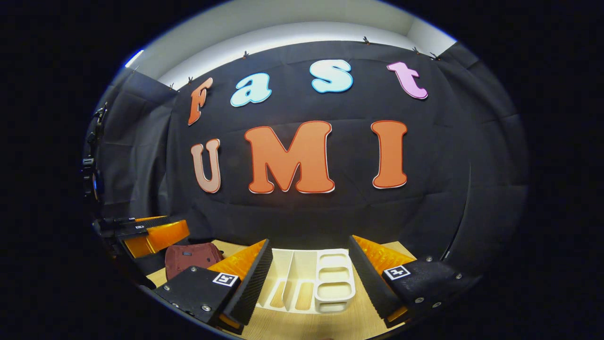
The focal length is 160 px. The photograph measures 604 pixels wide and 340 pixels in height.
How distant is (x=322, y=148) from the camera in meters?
0.543

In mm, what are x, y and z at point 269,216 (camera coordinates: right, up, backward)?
(-145, -207, -624)

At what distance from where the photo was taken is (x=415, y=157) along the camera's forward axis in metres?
0.496

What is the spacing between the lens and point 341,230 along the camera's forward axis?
0.588 meters

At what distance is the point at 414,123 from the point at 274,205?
71.7 cm

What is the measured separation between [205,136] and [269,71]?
485 mm

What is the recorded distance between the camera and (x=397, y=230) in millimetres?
555

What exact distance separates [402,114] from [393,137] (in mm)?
136

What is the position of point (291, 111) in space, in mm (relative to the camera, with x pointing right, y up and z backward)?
(-45, 282, -554)

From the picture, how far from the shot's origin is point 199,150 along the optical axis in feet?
2.116

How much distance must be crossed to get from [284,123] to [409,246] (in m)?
0.910

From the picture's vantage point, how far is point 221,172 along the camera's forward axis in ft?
2.086

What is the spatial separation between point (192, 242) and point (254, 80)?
1085 millimetres

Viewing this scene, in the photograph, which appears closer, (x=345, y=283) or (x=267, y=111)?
(x=345, y=283)

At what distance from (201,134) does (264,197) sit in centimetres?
50.1

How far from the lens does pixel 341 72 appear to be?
0.506 m

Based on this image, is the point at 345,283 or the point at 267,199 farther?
the point at 267,199

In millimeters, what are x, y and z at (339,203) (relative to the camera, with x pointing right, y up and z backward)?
(141, -131, -566)

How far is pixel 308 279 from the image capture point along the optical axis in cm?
41.6

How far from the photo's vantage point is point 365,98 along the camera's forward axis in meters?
0.502
